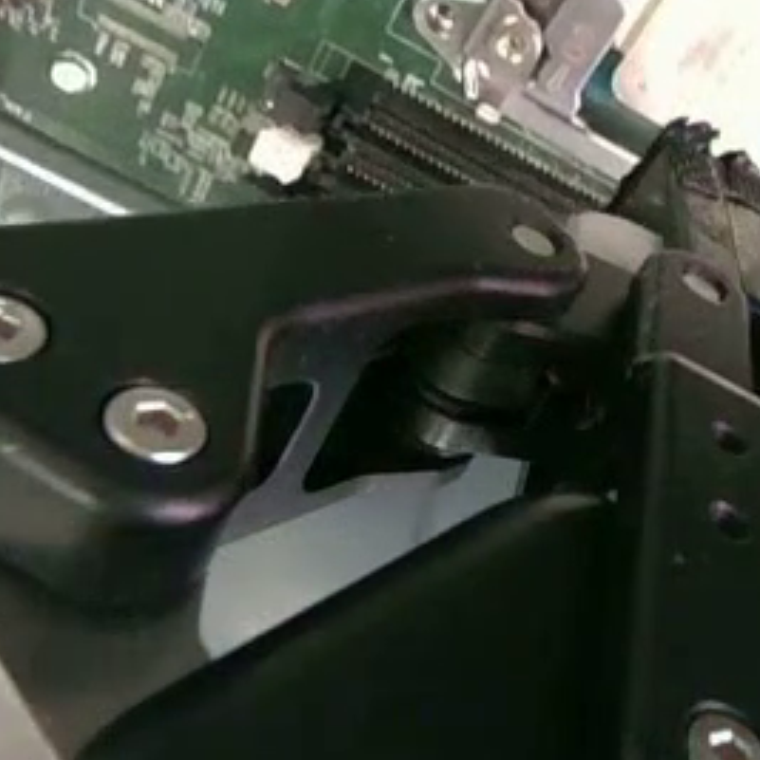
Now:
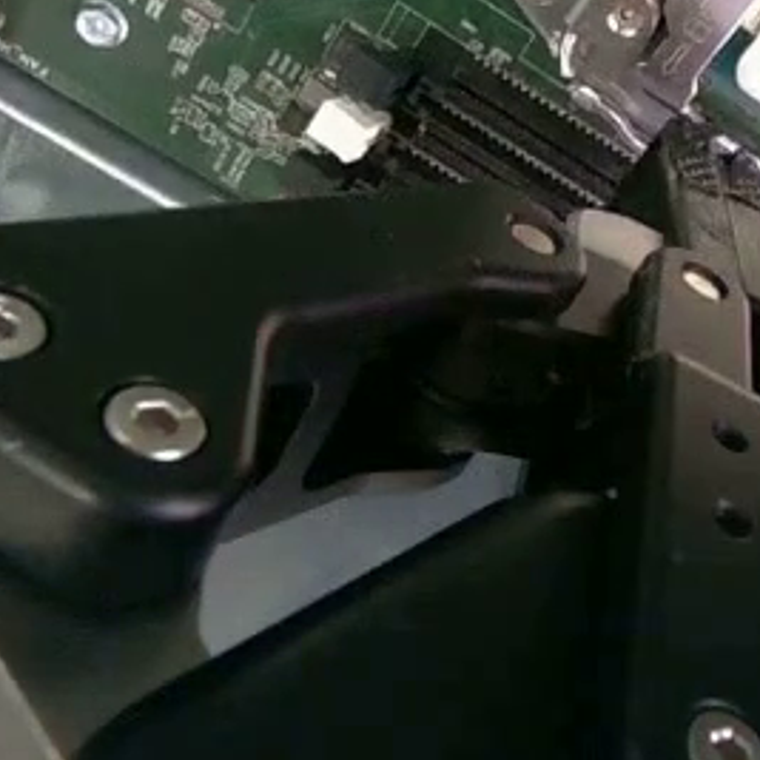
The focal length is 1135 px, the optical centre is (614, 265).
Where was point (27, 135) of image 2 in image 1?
[16, 171]
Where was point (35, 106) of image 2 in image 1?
[22, 146]
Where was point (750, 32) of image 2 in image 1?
[619, 52]
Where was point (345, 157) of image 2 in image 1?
[284, 178]
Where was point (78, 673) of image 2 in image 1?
on the gripper
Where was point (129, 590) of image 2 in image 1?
on the gripper
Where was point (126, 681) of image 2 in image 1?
on the gripper
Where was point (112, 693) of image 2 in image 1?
on the gripper
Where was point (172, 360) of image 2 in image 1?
on the gripper
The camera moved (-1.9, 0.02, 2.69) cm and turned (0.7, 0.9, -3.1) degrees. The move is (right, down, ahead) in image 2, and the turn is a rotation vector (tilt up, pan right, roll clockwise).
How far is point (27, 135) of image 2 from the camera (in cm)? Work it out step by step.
In image 1: (16, 171)
Lens distortion: small
With the camera's turn undone = (16, 171) rotated by (-0.7, -0.9, 3.1) degrees = (-1, 151)
Parallax in x = -1 - 27 = -28 px
Pixels from centre = -1 - 614 = -615 px
Depth = (focal length × move right - pixels from centre × move ahead) / parallax = (1135 × (-1.9) - (-615) × 2.69) / (-28) = (-2156.5 - (-1654.35)) / (-28) = -502.15 / (-28) = 17.9 cm
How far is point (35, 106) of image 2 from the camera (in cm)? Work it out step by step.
In image 1: (22, 146)
Lens distortion: small
With the camera's turn undone = (22, 146) rotated by (-0.7, -0.9, 3.1) degrees = (7, 127)
Parallax in x = 7 - 35 = -28 px
Pixels from centre = 7 - 614 = -607 px
Depth = (focal length × move right - pixels from centre × move ahead) / parallax = (1135 × (-1.9) - (-607) × 2.69) / (-28) = (-2156.5 - (-1632.83)) / (-28) = -523.67 / (-28) = 18.7 cm
